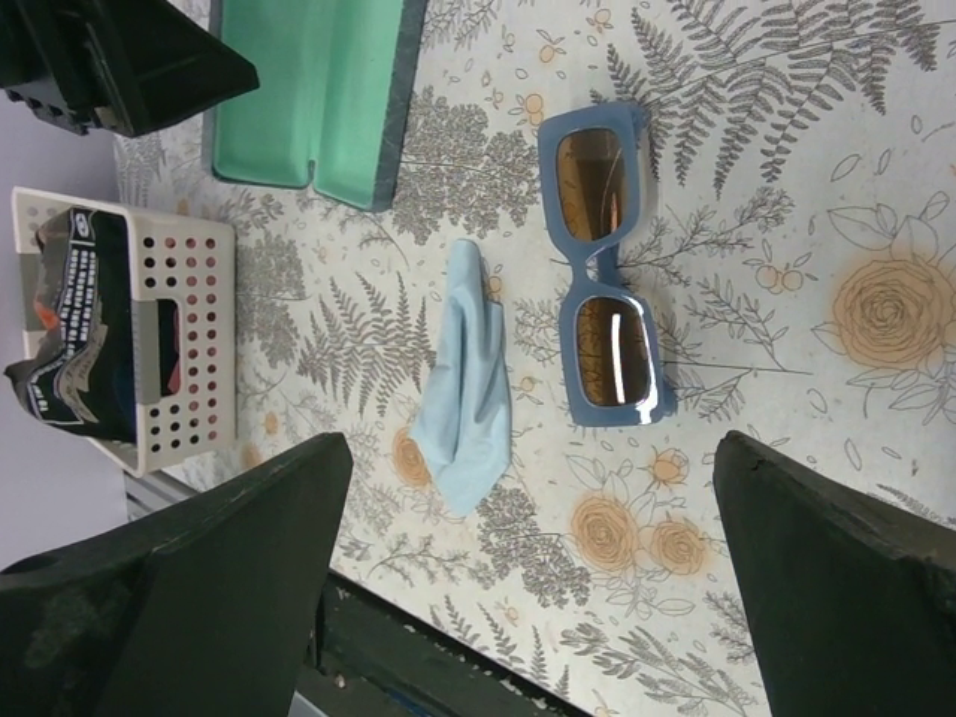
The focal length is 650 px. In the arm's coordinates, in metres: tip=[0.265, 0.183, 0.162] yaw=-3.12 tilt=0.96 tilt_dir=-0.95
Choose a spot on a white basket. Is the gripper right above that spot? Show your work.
White basket: at (179, 245)
Going straight down, the gripper lands at: (769, 369)
Offset right in the image ≈ -0.431 m
Offset up in the image ≈ 0.064 m
Image right, in the arm's axes = (cos(yaw), sin(yaw)) = (cos(-3.12), sin(-3.12)) = (-1.000, -0.022)
Image up, in the arm's axes = (-sin(yaw), cos(yaw)) = (0.022, -1.000)
Move = offset right × image right + offset up × image up = -0.431 × (-1.000, -0.022) + 0.064 × (0.022, -1.000) = (0.432, -0.055) m
Goal = tip + move = (0.265, 0.183) + (0.432, -0.055) = (0.697, 0.128) m
Length of the move = √(0.432² + (-0.055)²) = 0.435 m
Lined up (within 0.02 m)? 0.435 ≥ 0.02, so no
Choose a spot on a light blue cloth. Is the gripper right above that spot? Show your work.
Light blue cloth: at (462, 429)
Going straight down, the gripper lands at: (769, 369)
Offset right in the image ≈ -0.170 m
Offset up in the image ≈ -0.048 m
Image right, in the arm's axes = (cos(yaw), sin(yaw)) = (cos(-3.12), sin(-3.12)) = (-1.000, -0.022)
Image up, in the arm's axes = (-sin(yaw), cos(yaw)) = (0.022, -1.000)
Move = offset right × image right + offset up × image up = -0.170 × (-1.000, -0.022) + (-0.048) × (0.022, -1.000) = (0.169, 0.052) m
Goal = tip + move = (0.265, 0.183) + (0.169, 0.052) = (0.434, 0.235) m
Length of the move = √(0.169² + 0.052²) = 0.177 m
Lined up (within 0.02 m)? 0.177 ≥ 0.02, so no
